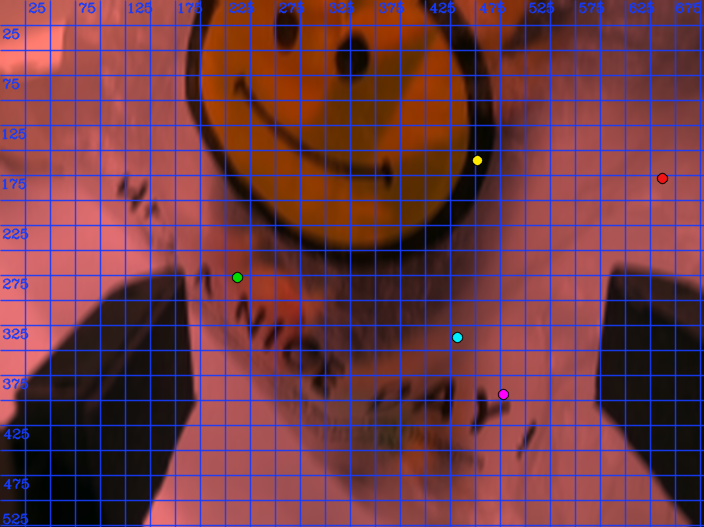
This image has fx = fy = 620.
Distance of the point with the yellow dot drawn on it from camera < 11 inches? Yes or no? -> Yes.
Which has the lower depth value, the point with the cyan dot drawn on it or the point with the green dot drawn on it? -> The point with the cyan dot drawn on it.
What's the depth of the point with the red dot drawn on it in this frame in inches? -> Approx. 5.9 inches.
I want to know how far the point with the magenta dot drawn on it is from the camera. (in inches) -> Approx. 7.1 inches.
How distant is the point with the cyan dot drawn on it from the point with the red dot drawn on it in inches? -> Approx. 2.7 inches.
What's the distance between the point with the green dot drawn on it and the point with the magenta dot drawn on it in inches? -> Approx. 3.8 inches.
